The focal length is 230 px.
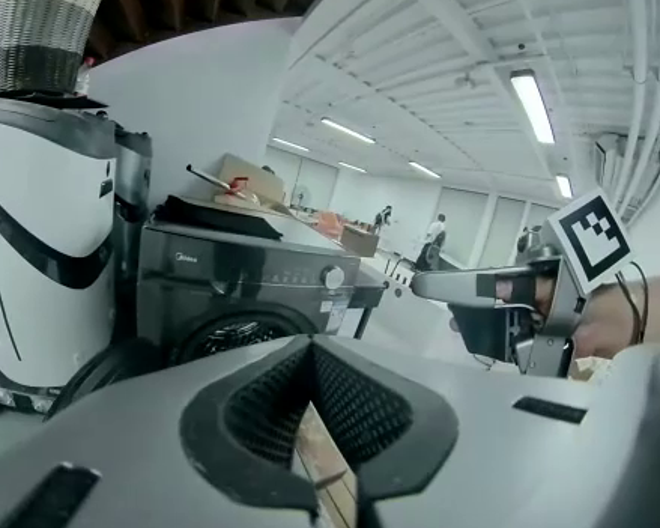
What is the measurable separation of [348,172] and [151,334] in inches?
277.27

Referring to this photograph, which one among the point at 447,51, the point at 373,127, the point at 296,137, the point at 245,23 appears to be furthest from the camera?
the point at 296,137

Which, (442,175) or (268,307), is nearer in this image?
(268,307)

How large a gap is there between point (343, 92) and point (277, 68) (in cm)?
156.5

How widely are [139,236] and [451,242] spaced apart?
6.43 meters

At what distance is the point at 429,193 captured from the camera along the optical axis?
5952mm

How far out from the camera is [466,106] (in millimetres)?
2257

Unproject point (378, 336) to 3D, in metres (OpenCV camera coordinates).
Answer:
(0.574, 0.866, 2.716)

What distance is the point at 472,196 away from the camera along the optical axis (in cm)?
532.5

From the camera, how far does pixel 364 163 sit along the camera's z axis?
600.0 centimetres

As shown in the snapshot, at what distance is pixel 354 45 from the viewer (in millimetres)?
1691

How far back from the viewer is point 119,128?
78.3 cm

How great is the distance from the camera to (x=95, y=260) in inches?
20.37

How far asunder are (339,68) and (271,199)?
200.9 cm

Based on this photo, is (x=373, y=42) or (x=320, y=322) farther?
(x=373, y=42)

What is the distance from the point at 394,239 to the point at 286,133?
425.6cm

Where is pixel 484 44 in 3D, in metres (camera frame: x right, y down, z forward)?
(1.269, -1.601, 1.085)

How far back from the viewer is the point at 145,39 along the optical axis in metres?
0.79

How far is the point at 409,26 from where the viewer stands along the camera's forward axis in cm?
124.8

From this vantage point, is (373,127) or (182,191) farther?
(373,127)

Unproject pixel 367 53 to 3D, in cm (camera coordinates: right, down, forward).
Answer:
(46.3, -219.2, 178.1)

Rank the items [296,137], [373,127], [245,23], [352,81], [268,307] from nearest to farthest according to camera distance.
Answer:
[268,307]
[245,23]
[352,81]
[373,127]
[296,137]

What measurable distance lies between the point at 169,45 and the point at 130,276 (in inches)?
65.14
